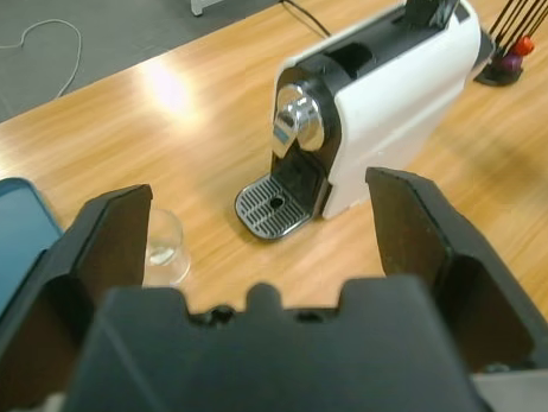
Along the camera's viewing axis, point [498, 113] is 60 centimetres out.
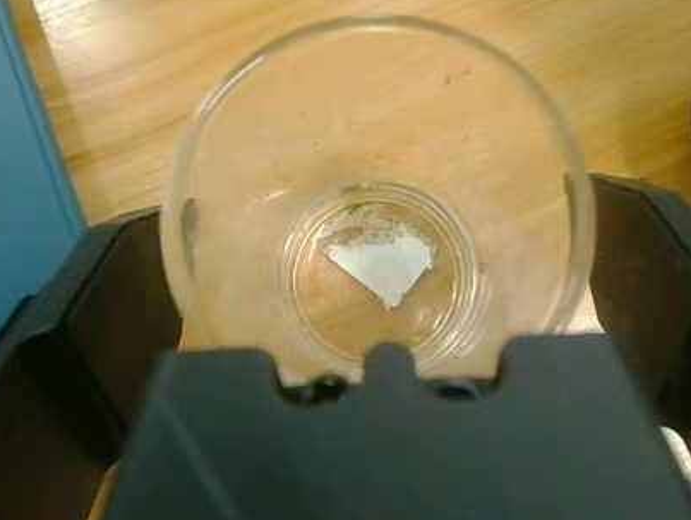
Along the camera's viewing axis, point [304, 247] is 16 centimetres out.
